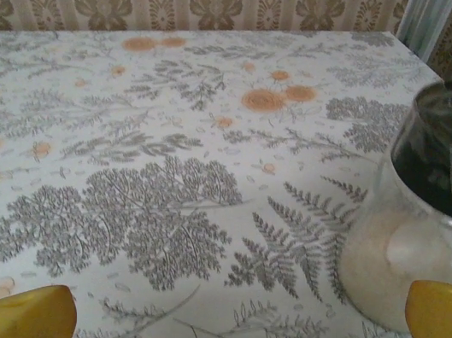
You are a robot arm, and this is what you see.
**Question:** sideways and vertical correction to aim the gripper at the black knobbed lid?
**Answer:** right 0.067 m, up 0.034 m

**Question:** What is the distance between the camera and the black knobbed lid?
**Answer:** 0.106 m

